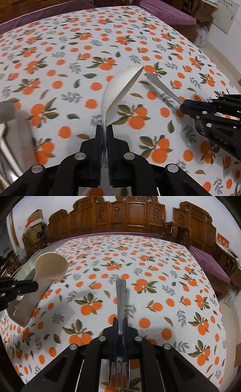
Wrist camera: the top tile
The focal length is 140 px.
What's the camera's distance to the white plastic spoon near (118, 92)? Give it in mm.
Roughly 160 millimeters.
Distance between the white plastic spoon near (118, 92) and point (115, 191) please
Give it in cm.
roughly 13.5 centimeters
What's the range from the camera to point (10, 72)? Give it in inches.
Close to 10.0 inches.
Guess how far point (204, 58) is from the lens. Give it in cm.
Looks like 38.5 centimeters.
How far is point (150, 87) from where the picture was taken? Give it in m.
0.276 meters or so.
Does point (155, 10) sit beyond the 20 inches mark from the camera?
Yes
